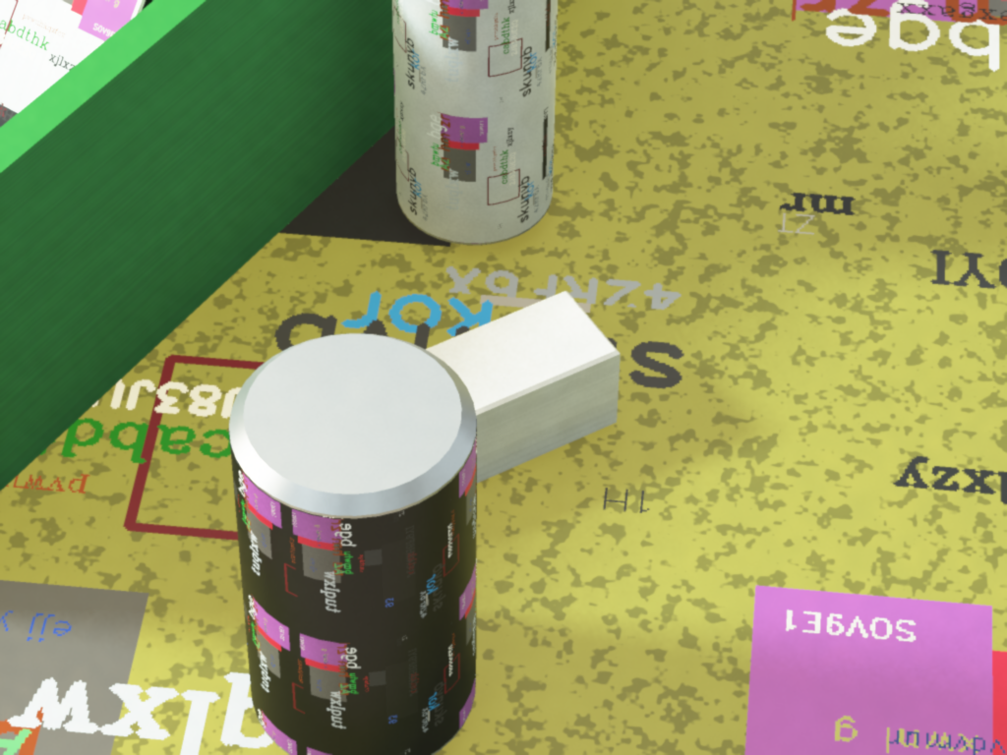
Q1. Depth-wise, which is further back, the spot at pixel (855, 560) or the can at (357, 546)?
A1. the spot at pixel (855, 560)

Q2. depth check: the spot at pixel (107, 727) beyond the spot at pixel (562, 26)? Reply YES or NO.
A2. NO

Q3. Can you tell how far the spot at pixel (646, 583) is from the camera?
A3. 37 inches

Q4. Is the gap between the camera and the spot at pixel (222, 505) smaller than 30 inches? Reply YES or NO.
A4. NO

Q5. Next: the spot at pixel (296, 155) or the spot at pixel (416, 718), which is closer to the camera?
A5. the spot at pixel (416, 718)

